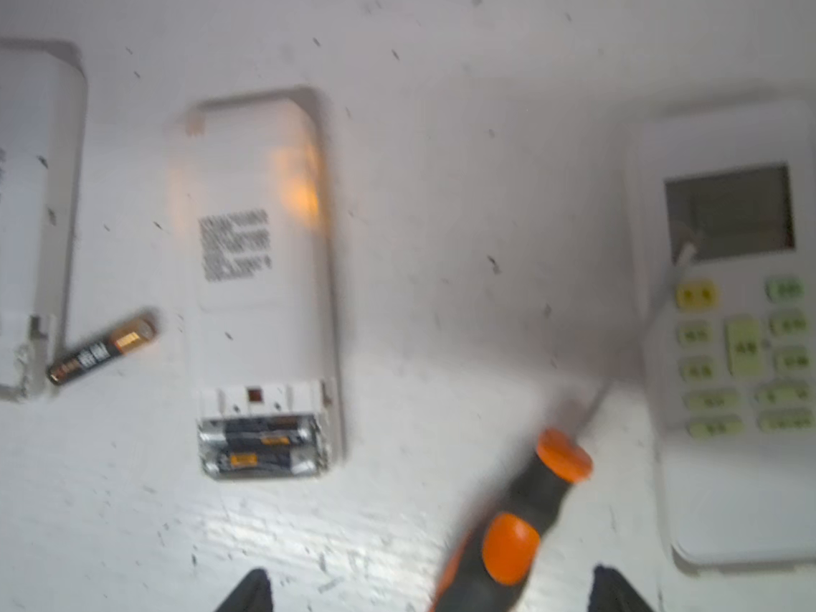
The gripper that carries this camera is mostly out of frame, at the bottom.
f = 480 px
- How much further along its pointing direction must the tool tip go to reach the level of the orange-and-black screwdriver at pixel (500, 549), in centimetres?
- around 4.5 centimetres
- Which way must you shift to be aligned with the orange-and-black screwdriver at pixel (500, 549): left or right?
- right
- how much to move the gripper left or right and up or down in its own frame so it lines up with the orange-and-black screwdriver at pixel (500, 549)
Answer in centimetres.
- right by 2.2 centimetres, down by 4.4 centimetres
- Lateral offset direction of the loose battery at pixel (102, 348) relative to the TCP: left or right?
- left
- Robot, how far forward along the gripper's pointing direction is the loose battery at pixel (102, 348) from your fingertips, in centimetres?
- around 9.9 centimetres
